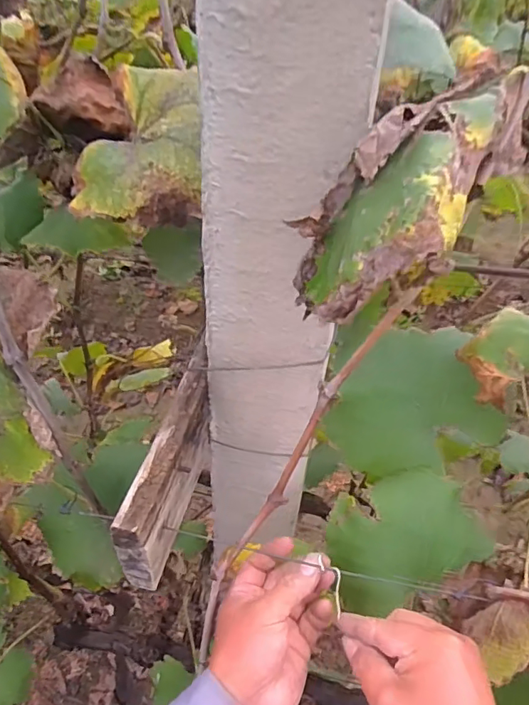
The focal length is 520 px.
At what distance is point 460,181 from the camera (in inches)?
11.03

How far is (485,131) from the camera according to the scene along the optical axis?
0.30m

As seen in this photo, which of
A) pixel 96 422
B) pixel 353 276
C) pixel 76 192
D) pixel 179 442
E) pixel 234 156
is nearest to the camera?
pixel 353 276

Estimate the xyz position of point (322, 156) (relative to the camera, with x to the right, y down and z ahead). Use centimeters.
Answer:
(3.1, -11.0, 35.9)

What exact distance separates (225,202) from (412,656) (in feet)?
1.08

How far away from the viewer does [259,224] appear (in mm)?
389

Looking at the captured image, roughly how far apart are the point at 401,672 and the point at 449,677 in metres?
0.03

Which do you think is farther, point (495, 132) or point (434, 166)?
point (495, 132)

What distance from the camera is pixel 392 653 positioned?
0.34 metres

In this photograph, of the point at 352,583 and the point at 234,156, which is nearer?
the point at 234,156

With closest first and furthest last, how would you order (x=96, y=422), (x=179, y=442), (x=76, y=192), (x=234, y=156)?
(x=234, y=156)
(x=179, y=442)
(x=76, y=192)
(x=96, y=422)

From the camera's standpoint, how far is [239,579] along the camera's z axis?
0.42m

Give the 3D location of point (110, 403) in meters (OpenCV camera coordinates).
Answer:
(-0.262, 0.093, 0.851)

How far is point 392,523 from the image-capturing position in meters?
0.46

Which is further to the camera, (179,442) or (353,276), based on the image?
(179,442)

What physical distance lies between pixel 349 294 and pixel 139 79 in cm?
42.6

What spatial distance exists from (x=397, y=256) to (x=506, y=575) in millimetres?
314

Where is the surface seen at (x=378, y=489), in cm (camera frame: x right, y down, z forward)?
(10.3, 13.2, 48.0)

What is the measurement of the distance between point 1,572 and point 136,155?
430 millimetres

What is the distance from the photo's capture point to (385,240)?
26.4cm

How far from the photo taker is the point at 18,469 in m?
0.36

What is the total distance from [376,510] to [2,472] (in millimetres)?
321

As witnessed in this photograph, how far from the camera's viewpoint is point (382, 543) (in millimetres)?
459
